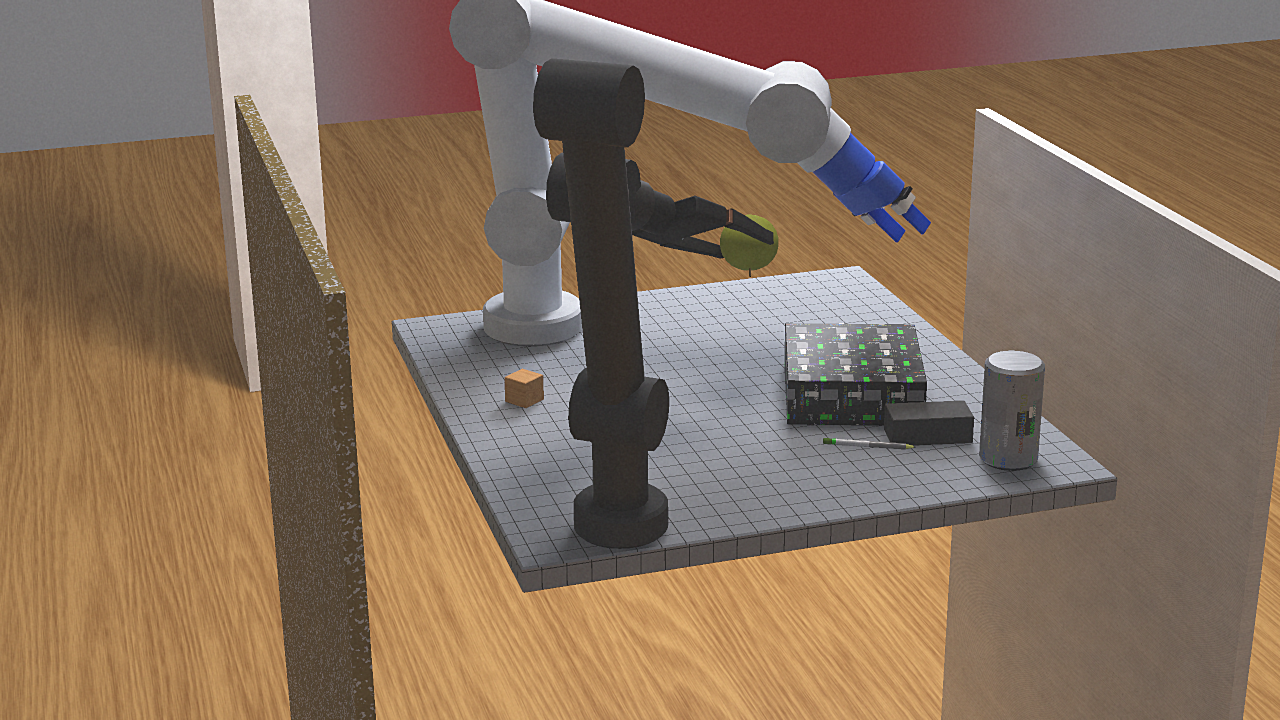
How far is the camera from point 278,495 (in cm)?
258.5

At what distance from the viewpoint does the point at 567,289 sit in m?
5.12

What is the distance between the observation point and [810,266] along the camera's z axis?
5.27 m

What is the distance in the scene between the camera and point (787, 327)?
2.46 m

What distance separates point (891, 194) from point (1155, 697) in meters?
0.73

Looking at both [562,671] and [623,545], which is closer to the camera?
[623,545]

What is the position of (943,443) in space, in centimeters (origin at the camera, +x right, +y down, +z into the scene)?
(35.1, 9.7, 227.4)

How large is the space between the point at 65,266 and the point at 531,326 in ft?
10.24

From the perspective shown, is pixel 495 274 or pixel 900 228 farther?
pixel 495 274

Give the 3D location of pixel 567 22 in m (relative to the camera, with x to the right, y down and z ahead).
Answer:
(-0.089, -0.416, 2.427)

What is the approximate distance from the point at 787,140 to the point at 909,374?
1.076 feet

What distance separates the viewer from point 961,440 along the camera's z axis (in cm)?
227.4

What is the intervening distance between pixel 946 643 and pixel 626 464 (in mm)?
1275

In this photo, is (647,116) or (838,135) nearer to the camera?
(838,135)

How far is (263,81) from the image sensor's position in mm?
4260

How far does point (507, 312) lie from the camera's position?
2.58 m

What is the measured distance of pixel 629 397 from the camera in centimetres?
199.6

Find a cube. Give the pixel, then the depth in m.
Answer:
(524, 388), 2.371 m
